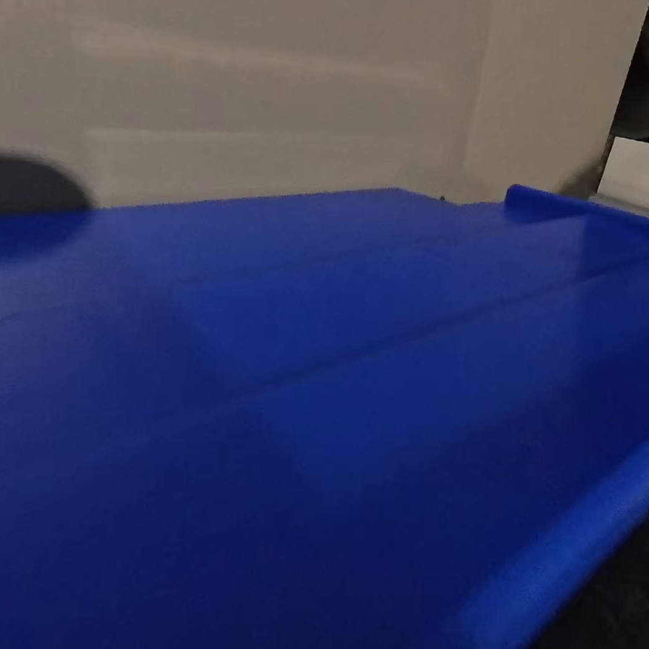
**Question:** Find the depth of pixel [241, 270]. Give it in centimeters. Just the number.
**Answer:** 8.1

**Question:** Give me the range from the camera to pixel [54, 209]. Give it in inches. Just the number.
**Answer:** 4.0

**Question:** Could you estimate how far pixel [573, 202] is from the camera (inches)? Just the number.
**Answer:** 4.8

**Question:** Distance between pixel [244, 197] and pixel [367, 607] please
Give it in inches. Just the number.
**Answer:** 4.0

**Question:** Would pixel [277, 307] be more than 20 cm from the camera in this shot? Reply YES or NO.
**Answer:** NO

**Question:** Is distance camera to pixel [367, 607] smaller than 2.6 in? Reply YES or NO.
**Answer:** YES

